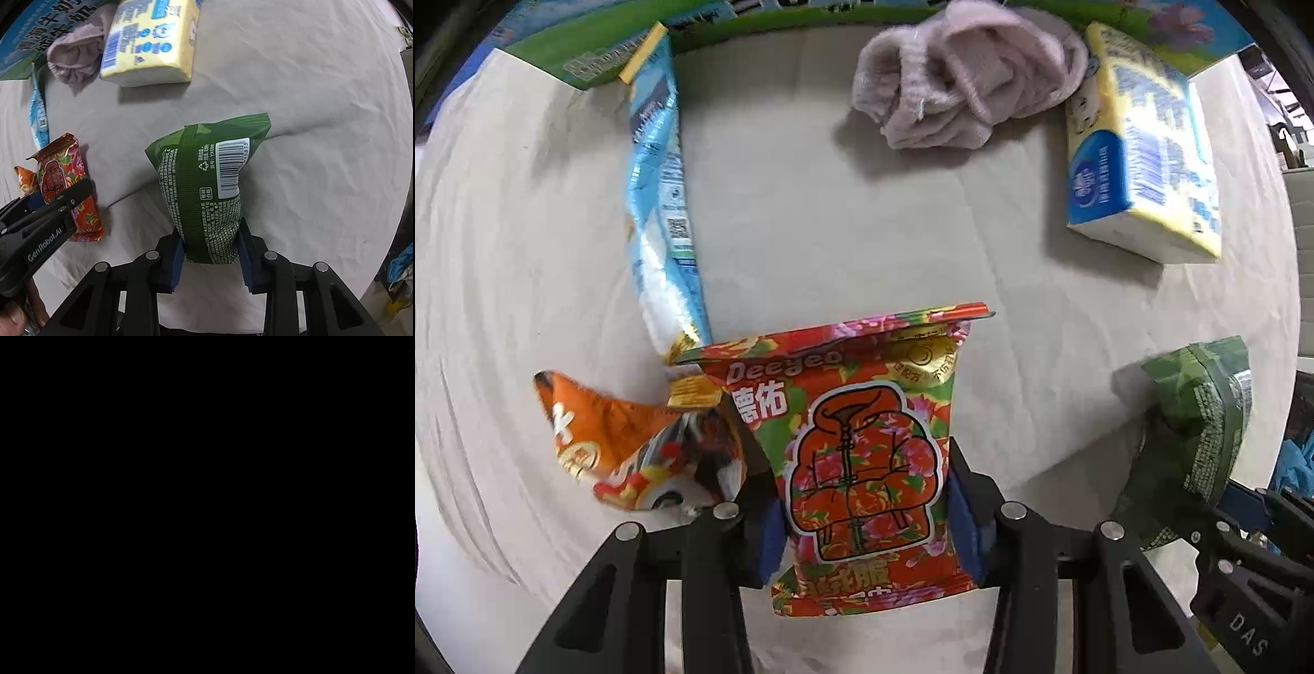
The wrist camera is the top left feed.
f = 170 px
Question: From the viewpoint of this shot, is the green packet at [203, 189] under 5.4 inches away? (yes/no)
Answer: Yes

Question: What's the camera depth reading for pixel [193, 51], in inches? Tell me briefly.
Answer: Looks like 4.5 inches.

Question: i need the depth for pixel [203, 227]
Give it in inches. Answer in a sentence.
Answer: It's roughly 3.5 inches from the lens.

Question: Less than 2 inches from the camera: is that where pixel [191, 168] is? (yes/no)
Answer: No

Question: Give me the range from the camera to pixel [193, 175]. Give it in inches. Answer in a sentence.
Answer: Its depth is about 3.3 inches.

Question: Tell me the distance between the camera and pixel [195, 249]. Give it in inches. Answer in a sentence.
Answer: I'd say 3.8 inches.

